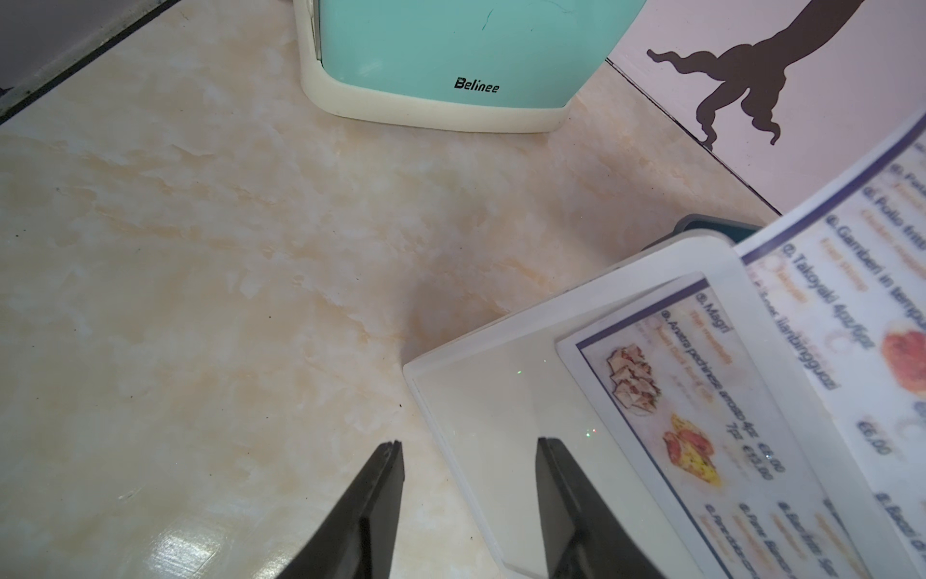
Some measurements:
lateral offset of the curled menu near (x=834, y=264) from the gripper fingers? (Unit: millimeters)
104 mm to the right.
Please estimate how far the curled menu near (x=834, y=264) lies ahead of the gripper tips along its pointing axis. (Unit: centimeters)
2.1 cm.
